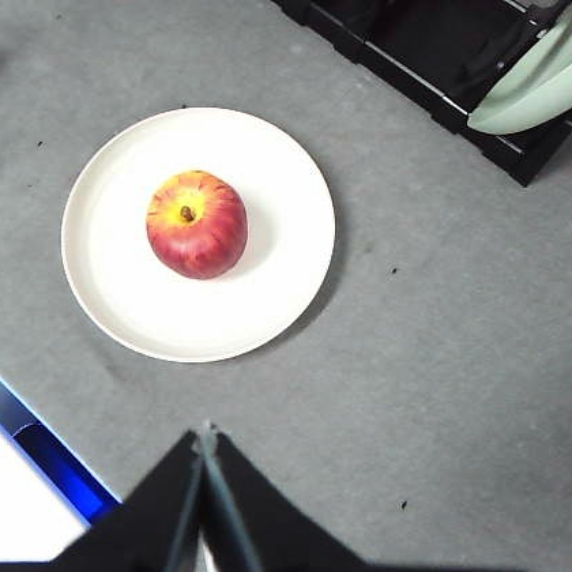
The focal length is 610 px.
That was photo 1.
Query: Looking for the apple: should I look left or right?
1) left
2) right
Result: 1)
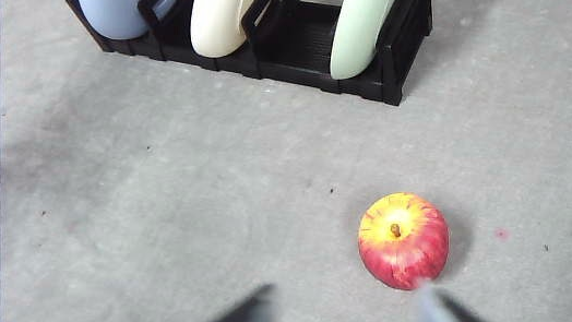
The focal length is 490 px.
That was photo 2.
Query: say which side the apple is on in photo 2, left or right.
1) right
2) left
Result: 1)
